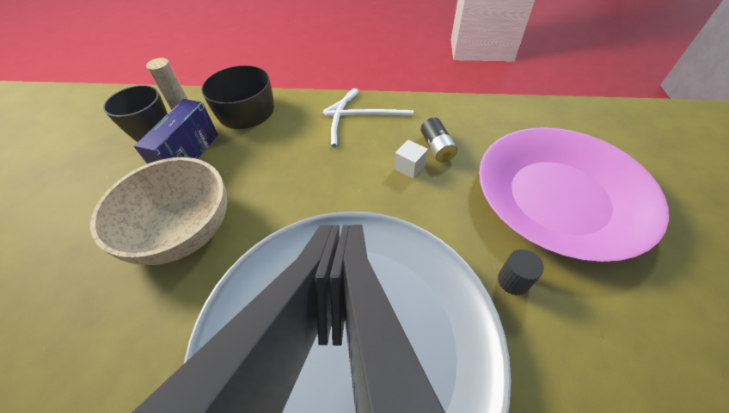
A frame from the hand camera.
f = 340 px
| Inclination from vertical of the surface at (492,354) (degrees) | 63 |
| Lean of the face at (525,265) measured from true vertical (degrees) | 90 |
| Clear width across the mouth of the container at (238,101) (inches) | 3.2 |
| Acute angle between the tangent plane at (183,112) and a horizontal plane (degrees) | 1 |
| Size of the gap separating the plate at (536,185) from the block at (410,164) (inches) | 2.2 |
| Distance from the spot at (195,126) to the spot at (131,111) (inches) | 4.4 |
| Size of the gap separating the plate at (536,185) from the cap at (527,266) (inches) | 0.7 |
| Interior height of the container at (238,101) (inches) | 1.5 |
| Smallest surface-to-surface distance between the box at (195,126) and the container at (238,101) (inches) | 0.5 |
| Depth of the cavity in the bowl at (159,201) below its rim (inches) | 1.5 |
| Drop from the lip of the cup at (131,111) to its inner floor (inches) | 1.7 |
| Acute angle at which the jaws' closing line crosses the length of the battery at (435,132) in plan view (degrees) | 76 |
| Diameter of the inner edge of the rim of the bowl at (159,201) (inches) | 4.2 |
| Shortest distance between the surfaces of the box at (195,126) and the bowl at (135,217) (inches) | 0.2 |
